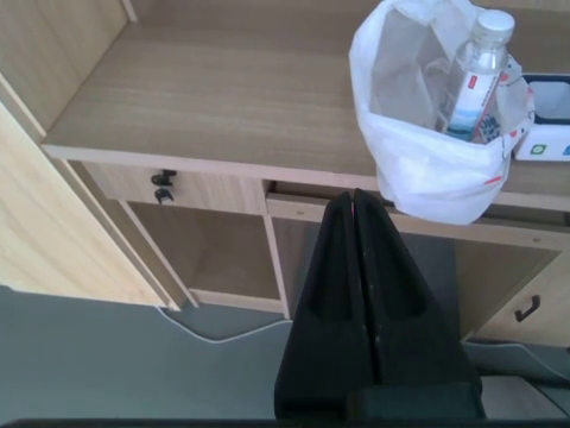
Question: distance camera pixel (107, 194)
Answer: 680 mm from the camera.

Question: If I drew a straight line from the bag at (420, 178) to the cupboard at (207, 238), how long would it be?
Answer: 801 mm

Question: Which one is more distant from the lens: the bag at (420, 178) or the cupboard at (207, 238)?
Answer: The cupboard, it's more distant.

Question: Does pixel (63, 234) fall at a range of less than 440 mm from the camera? Answer yes or no.
Answer: no

Question: Estimate how far from the lens pixel (311, 149) is.
Answer: That's 544 mm.

Question: Estimate how far from the lens pixel (304, 51) is.
Answer: I'd estimate 679 mm.

Question: Hey, which is nearer the camera, pixel (253, 143) or pixel (450, 276)?
Answer: Pixel (253, 143) is closest.

Question: So how far away from us is pixel (38, 85) in this picture?
Answer: It's about 555 mm away.

